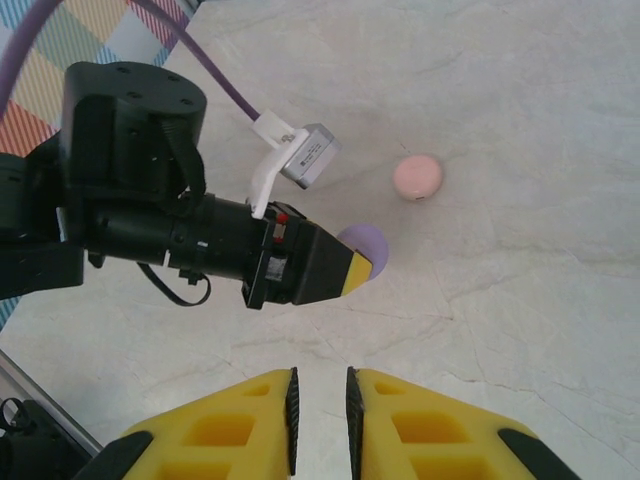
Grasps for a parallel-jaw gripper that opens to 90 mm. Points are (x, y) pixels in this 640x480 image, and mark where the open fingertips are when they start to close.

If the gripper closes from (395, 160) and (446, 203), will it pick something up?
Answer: Yes

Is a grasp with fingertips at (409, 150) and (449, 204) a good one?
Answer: Yes

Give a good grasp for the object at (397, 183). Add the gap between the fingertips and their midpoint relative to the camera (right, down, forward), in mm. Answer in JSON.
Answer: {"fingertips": [[387, 193], [452, 169]], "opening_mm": 71, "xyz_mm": [110, -63, 414]}

